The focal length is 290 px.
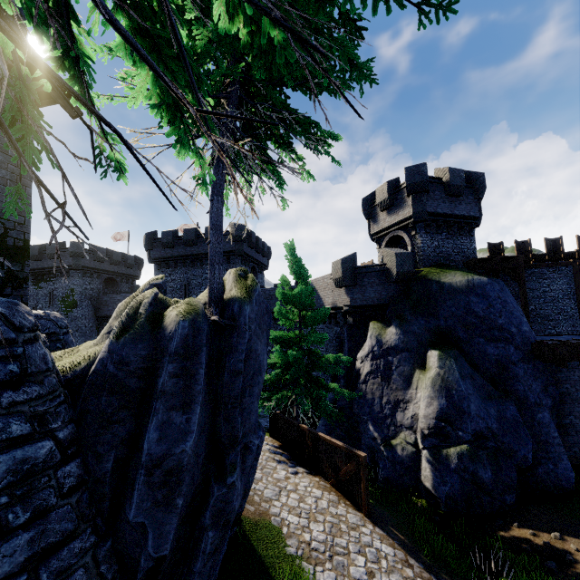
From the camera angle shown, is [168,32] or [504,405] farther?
[504,405]

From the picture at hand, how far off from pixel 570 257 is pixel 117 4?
29.6 metres

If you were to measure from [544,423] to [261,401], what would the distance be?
13057 millimetres

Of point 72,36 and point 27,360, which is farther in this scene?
point 27,360

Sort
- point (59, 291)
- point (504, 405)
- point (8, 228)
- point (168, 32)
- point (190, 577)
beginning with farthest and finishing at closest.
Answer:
point (59, 291) → point (504, 405) → point (8, 228) → point (190, 577) → point (168, 32)

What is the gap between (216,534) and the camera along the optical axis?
14.8ft

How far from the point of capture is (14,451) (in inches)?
116

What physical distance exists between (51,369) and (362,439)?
15048mm

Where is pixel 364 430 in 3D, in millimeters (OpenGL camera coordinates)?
(3879, -7312, -15047)

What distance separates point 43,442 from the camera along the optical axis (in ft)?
10.5

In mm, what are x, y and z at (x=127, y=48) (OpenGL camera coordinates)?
(-1354, 2010, -2414)

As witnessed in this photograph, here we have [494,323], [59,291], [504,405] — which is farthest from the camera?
[59,291]

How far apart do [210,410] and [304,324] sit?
11.9 m

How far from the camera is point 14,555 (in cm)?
276

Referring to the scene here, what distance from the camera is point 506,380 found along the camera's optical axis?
1395 cm

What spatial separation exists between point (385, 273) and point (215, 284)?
15.1 m

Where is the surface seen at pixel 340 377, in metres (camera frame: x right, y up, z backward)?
(3.22, -5.60, -18.56)

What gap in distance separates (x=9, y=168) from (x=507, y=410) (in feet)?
62.7

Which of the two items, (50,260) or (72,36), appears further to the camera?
(50,260)

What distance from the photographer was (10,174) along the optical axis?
6.63 m

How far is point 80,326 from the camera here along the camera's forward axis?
33.3 meters

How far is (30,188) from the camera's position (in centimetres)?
706

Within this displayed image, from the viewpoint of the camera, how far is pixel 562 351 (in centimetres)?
1450
